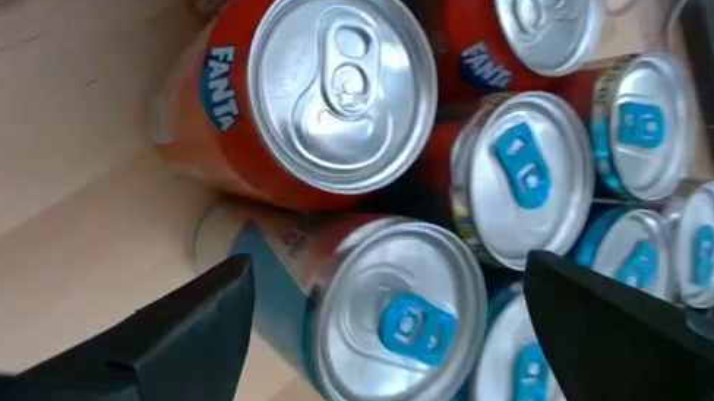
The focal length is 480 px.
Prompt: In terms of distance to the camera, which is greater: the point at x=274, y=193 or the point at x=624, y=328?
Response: It would be the point at x=274, y=193.

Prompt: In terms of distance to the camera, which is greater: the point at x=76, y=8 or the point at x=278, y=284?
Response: It would be the point at x=76, y=8.

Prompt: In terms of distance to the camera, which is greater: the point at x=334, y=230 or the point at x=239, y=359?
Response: It would be the point at x=334, y=230.

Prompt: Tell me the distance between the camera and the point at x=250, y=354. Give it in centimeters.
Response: I'd say 24.0 cm.

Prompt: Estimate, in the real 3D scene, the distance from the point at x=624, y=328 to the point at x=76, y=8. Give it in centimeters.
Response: Approximately 21.8 cm.

